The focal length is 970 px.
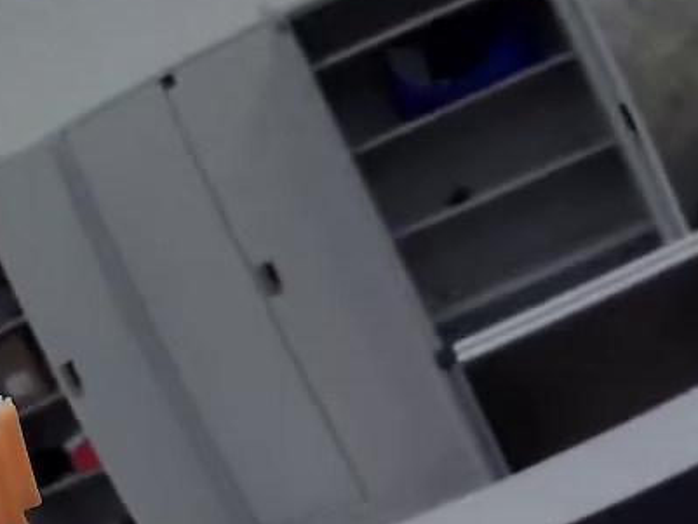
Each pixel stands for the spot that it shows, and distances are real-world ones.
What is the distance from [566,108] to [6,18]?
243.5cm

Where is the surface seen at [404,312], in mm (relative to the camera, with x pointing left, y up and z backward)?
(-208, -188, -3591)

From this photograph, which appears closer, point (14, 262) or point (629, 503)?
point (629, 503)

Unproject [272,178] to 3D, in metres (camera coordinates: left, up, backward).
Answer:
(0.288, 0.313, -3.594)

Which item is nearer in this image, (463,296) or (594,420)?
(594,420)

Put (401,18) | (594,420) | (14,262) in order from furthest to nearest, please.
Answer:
(401,18), (14,262), (594,420)

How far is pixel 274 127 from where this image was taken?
3.566 m

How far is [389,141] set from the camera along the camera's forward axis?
12.650 feet

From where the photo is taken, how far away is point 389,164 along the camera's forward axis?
386.5 cm

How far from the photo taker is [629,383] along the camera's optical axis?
1.701 meters

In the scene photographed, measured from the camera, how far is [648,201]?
11.497ft

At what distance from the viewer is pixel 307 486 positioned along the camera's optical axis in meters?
3.753

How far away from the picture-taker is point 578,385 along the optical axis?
171.3 centimetres

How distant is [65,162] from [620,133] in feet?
7.126

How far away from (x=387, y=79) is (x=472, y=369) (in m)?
2.289

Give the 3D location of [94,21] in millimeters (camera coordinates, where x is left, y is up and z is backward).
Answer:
(1081, 1010, -3801)

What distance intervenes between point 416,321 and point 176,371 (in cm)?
100.6

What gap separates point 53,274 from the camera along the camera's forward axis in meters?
3.466

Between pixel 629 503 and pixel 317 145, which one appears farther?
pixel 317 145

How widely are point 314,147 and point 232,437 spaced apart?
120.2 centimetres

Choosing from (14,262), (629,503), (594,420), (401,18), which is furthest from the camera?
(401,18)

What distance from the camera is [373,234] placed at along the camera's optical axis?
356.9 centimetres

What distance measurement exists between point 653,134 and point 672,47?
39.8cm
